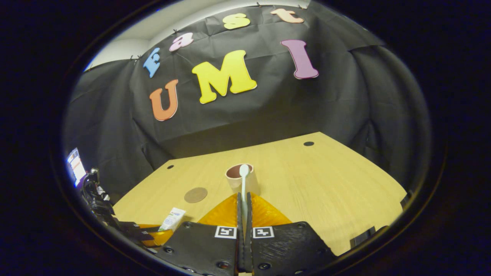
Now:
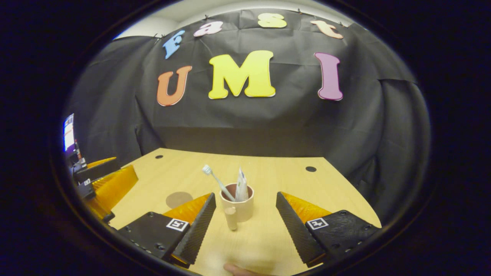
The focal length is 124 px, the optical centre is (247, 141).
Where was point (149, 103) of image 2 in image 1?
[148, 121]
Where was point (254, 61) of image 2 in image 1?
[231, 61]
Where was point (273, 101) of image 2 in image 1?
[257, 91]
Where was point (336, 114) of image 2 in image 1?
[318, 89]
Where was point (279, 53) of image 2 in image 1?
[250, 49]
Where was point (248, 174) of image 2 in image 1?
[252, 162]
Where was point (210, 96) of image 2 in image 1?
[201, 102]
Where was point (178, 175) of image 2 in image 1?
[191, 176]
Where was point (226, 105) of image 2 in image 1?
[218, 106]
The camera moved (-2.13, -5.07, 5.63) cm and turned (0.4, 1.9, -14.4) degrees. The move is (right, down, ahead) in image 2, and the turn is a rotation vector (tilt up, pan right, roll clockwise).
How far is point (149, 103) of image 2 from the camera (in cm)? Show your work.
Match in image 1: (148, 121)
Lens distortion: too large to triangulate
Depth by eye ≈ 64.7 cm
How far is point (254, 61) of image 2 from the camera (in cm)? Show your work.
Match in image 1: (231, 61)
Lens distortion: too large to triangulate
Depth by eye ≈ 51.5 cm
